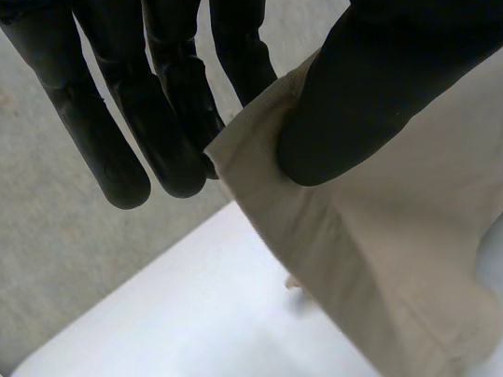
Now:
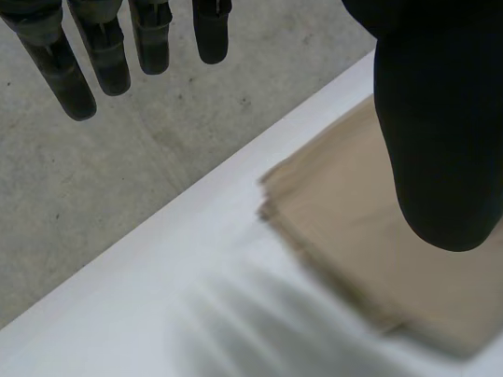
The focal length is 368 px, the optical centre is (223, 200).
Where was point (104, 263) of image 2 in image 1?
[168, 265]
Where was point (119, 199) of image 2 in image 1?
[178, 207]
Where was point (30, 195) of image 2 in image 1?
[104, 204]
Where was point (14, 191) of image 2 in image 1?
[92, 201]
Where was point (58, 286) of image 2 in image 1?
[125, 281]
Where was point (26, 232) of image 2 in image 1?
[101, 236]
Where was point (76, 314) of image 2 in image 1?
[157, 310]
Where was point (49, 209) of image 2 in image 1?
[120, 216]
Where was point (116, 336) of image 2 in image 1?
[205, 334]
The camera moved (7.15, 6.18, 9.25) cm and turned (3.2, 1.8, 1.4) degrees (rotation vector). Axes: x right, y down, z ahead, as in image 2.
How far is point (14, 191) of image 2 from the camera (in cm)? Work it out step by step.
Match in image 1: (92, 201)
Lens distortion: small
Corrected for the turn = (92, 201) rotated by (-3.2, -1.8, -1.4) degrees = (79, 225)
Parallax in x = 79 - 14 = 65 px
Pixels from centre = 79 - 223 = -144 px
Depth = (focal length * move right - pixels from centre * move ahead) / parallax = (368 * 7.15 - (-144) * 9.25) / 65 = (2631.2 - (-1332)) / 65 = 3963.2 / 65 = 61.0 cm
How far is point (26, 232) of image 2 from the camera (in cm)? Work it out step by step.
Match in image 1: (101, 236)
Lens distortion: small
Corrected for the turn = (101, 236) rotated by (-3.2, -1.8, -1.4) degrees = (88, 261)
Parallax in x = 88 - 26 = 62 px
Pixels from centre = 88 - 223 = -135 px
Depth = (focal length * move right - pixels from centre * move ahead) / parallax = (368 * 7.15 - (-135) * 9.25) / 62 = (2631.2 - (-1248.75)) / 62 = 3879.95 / 62 = 62.6 cm
